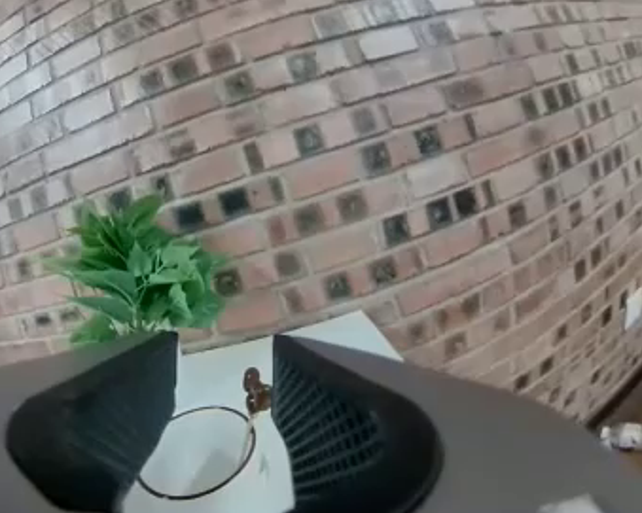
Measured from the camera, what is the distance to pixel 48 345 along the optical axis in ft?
1.337

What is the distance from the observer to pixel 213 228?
425mm

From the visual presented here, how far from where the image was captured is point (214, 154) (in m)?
0.402

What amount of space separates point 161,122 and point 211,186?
13.9cm

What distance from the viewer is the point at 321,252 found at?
466 millimetres

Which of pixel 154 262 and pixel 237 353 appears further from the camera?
pixel 237 353

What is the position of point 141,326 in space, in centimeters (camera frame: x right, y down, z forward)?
(-20.5, 9.2, 29.5)

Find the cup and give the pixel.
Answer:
(194, 451)

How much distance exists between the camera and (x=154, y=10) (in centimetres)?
32.2

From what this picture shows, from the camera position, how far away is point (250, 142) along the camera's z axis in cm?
41.0

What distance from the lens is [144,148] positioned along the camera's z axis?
375 mm

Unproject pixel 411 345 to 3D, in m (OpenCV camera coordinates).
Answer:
(0.164, 0.159, 0.533)

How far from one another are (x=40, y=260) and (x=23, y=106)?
0.316 m

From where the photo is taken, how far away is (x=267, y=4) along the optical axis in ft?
1.196

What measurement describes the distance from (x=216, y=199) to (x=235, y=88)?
186mm

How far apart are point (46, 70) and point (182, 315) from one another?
0.539 m

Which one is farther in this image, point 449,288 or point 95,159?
point 449,288
